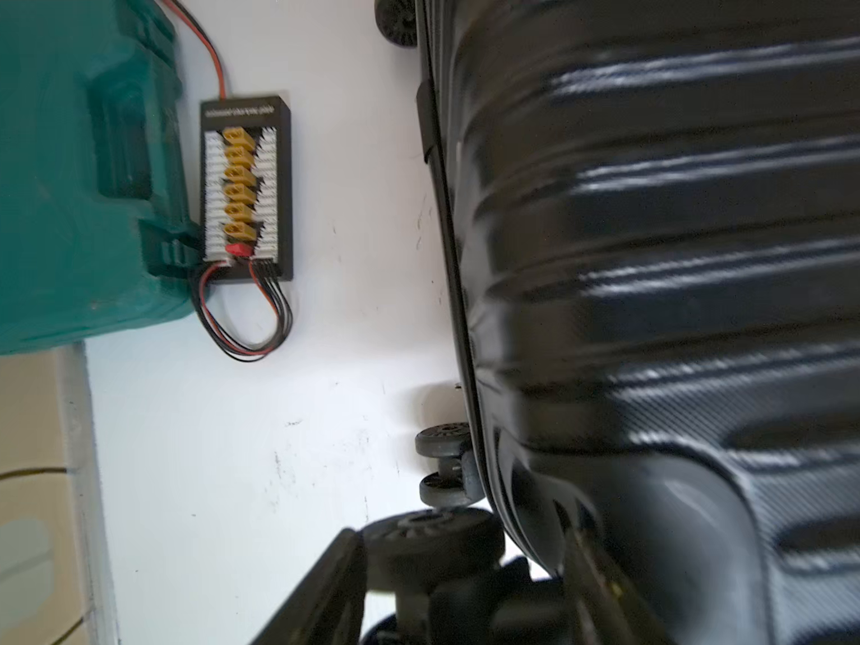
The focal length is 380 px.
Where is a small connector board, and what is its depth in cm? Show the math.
Pixel: (245, 124)
Edges: (244, 98), (247, 280)
Size in pixels = sqrt((247 - 244)**2 + (280 - 98)**2) = 182 px
Physical size ~ 13.8 cm
Distance = focal length * physical size / size in pixels = 380 * 13.8 / 182 = 28.8 cm
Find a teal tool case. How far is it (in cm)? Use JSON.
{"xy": [65, 234], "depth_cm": 25.9}
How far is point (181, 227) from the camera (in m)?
0.28
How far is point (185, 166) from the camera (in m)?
0.31
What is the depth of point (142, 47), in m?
0.28
